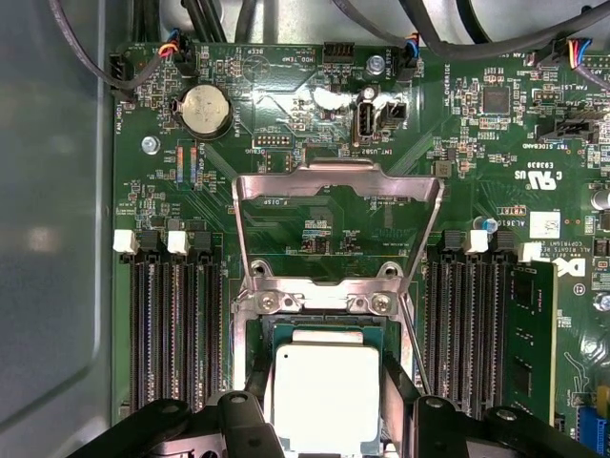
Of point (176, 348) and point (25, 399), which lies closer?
point (25, 399)

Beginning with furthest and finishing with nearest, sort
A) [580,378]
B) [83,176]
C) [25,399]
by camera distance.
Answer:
1. [580,378]
2. [83,176]
3. [25,399]

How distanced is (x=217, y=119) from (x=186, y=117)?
13 mm

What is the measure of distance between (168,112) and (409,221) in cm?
11.2

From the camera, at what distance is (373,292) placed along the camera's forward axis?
0.505ft

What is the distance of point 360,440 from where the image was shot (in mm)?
148

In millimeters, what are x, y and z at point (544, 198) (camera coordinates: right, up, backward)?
(103, 16, -160)

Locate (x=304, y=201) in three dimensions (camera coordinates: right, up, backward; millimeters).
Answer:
(1, 15, -159)

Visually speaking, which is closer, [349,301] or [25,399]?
[25,399]

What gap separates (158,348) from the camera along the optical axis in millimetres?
158

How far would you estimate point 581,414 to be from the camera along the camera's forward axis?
0.161 metres

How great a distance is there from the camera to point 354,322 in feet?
0.510

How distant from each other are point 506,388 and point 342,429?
7.0 cm

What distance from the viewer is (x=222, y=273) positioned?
16.0cm

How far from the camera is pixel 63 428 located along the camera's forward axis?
0.434ft

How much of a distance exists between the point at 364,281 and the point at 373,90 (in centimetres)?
7.8

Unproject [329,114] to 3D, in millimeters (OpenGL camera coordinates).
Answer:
(11, 51, -159)

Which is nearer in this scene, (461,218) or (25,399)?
(25,399)

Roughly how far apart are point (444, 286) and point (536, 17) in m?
0.131

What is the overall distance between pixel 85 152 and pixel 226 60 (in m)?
0.068

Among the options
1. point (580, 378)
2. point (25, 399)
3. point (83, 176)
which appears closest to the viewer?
point (25, 399)

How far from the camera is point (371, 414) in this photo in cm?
14.7

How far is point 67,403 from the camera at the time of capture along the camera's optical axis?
13.4cm
